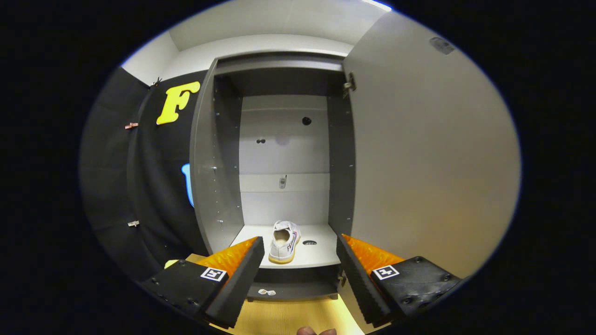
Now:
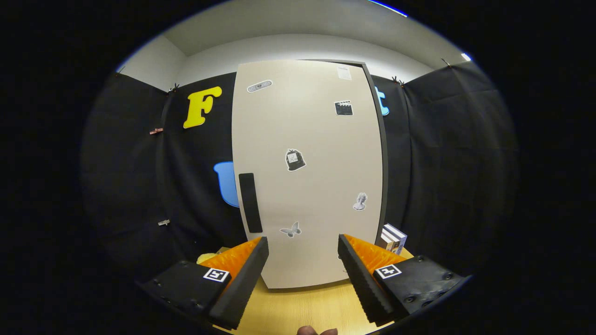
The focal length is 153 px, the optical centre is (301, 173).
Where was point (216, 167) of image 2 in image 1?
[183, 168]
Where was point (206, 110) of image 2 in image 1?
[181, 107]
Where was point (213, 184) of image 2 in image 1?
[180, 186]
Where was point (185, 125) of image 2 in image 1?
[158, 121]
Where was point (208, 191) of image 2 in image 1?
[175, 193]
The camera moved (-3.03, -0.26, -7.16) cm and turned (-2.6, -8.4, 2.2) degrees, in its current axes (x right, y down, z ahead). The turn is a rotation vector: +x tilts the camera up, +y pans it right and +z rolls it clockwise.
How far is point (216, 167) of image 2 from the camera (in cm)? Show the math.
In image 1: (183, 168)
Lens distortion: too large to triangulate
Depth by eye ≈ 75.4 cm
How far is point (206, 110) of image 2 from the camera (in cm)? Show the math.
In image 1: (181, 107)
Lens distortion: too large to triangulate
Depth by eye ≈ 72.3 cm
